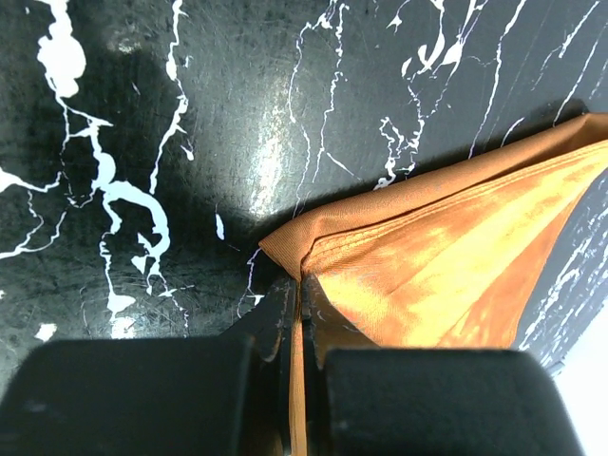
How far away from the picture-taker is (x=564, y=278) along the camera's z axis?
374mm

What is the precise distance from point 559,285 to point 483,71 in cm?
31.4

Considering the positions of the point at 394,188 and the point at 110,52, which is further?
the point at 394,188

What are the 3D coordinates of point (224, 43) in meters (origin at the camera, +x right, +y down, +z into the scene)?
(-0.021, -0.049, 0.095)

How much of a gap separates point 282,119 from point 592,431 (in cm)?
82.5

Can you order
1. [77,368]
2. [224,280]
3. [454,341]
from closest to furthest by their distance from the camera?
1. [77,368]
2. [224,280]
3. [454,341]

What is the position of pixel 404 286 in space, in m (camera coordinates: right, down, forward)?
(0.052, 0.029, 0.196)

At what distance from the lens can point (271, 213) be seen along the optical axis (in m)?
0.131

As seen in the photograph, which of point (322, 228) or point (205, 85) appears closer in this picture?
point (205, 85)

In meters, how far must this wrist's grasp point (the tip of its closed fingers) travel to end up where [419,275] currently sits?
0.080

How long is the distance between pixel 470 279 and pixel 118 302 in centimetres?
19.8

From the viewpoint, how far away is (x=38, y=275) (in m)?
0.100

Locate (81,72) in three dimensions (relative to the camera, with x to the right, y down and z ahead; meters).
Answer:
(-0.050, -0.036, 0.082)

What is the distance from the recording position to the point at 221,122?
10.5 centimetres

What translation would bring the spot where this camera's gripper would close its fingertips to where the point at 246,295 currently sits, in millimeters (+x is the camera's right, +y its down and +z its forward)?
(-21, 6, -4)

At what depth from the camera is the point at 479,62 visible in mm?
149

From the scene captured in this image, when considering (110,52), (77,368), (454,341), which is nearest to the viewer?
(77,368)

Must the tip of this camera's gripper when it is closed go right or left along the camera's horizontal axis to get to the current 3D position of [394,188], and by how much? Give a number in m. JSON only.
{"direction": "right", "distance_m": 0.040}

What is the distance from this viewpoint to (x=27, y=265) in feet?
0.317

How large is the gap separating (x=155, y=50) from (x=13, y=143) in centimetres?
3.8

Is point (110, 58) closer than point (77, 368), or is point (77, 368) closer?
point (77, 368)

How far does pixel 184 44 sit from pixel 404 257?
0.442 feet

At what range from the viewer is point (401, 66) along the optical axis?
0.129 m

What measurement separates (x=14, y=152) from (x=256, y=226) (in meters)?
0.070

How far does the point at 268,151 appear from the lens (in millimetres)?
118

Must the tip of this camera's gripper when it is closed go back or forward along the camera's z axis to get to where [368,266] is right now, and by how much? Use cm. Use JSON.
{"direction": "forward", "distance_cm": 2.2}

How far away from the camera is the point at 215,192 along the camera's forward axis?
0.116 meters
